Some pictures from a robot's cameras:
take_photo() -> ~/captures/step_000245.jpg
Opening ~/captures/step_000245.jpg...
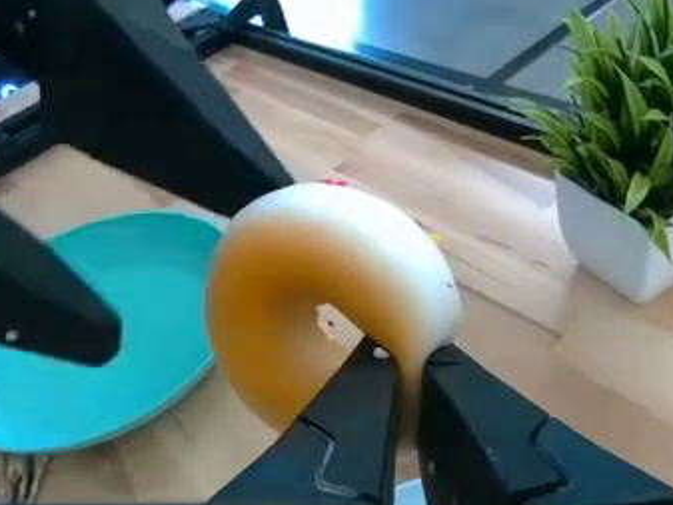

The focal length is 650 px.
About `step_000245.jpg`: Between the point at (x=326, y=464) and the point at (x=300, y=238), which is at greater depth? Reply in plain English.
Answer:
Of the point at (x=326, y=464) and the point at (x=300, y=238), the one with the larger depth is the point at (x=300, y=238).
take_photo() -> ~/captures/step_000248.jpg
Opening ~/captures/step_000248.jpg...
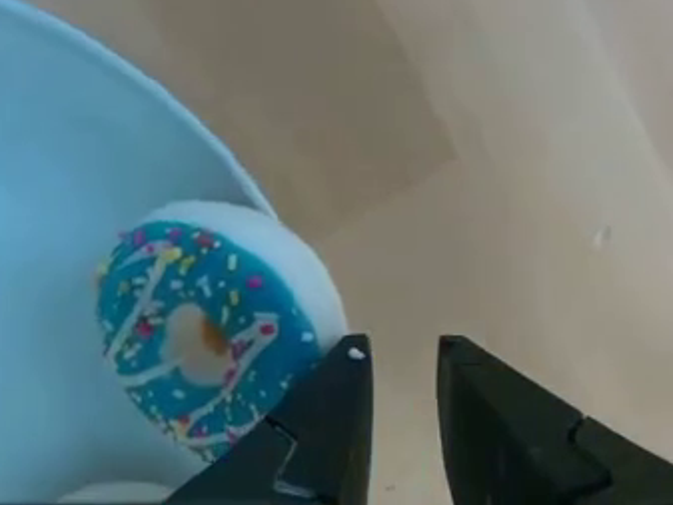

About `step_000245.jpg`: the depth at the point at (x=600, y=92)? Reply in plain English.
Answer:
The image puts the point at (x=600, y=92) at a depth of 288 millimetres.
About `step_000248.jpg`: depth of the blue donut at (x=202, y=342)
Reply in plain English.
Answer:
The distance from the camera to the blue donut at (x=202, y=342) is 111 millimetres.
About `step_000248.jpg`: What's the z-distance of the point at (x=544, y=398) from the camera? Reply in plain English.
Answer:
Relative to the camera, the point at (x=544, y=398) sits at a depth of 80 millimetres.
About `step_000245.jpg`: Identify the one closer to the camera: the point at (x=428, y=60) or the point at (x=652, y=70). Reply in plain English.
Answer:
Weighing the point at (x=428, y=60) against the point at (x=652, y=70) for camera distance, the nearer is the point at (x=652, y=70).
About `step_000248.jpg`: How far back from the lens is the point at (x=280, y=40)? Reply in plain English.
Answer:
The camera's distance to the point at (x=280, y=40) comes out to 142 millimetres.
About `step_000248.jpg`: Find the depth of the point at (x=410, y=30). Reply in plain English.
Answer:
The image puts the point at (x=410, y=30) at a depth of 146 millimetres.
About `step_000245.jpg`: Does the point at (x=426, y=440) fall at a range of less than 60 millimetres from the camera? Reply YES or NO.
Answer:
NO
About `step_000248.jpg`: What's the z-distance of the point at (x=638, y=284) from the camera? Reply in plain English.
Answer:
The point at (x=638, y=284) lies at roughly 158 millimetres from the camera.
